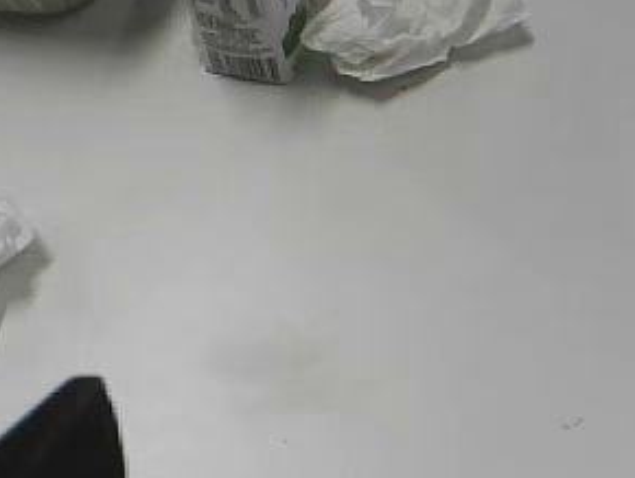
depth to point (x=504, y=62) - 19.0in
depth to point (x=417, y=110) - 18.7in
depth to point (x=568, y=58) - 19.0in
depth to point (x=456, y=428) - 16.3in
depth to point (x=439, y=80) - 19.0in
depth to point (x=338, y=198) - 18.1in
